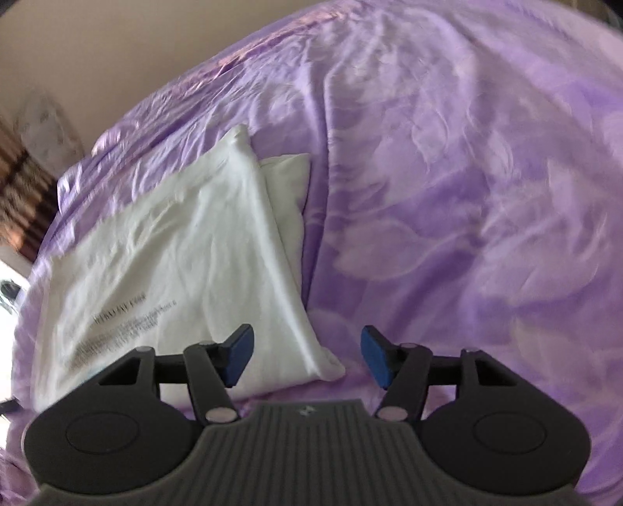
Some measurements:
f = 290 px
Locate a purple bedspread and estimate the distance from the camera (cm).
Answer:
(467,194), 20 cm
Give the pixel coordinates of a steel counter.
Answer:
Not in the image
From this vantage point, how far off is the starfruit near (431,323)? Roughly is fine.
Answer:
Not in frame
